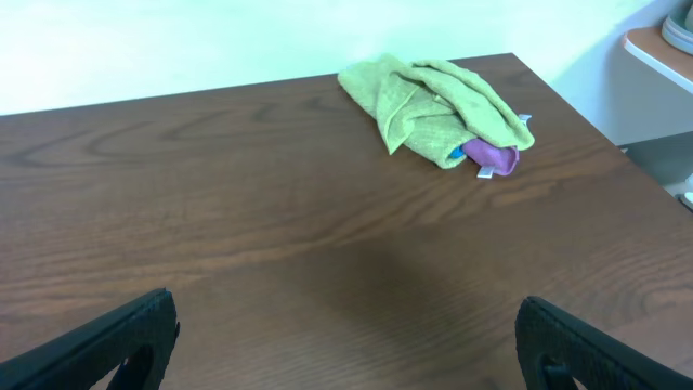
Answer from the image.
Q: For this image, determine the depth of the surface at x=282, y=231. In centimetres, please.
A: 43.0
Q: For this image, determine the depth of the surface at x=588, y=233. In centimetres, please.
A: 45.4
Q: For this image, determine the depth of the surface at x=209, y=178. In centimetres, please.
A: 47.5
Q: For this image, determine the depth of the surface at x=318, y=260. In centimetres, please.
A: 40.8
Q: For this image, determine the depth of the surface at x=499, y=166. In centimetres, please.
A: 48.8
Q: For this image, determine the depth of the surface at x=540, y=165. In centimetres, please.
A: 52.8
